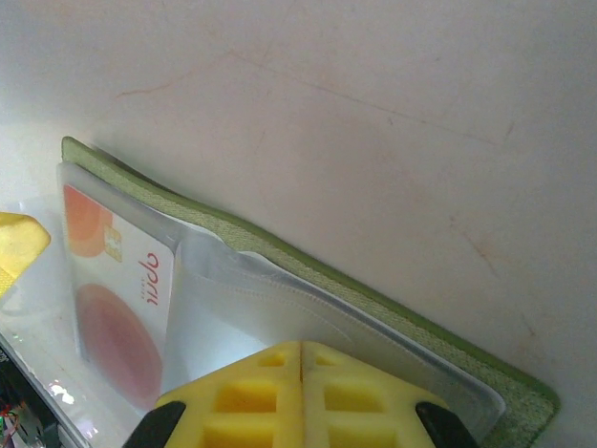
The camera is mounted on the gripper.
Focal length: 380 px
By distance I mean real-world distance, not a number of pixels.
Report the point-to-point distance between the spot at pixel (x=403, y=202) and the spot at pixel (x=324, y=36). Approximately 3.6 cm
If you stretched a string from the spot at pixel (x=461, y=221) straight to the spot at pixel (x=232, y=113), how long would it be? Approximately 5.9 cm
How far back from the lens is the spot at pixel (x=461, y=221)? Approximately 6.9 cm
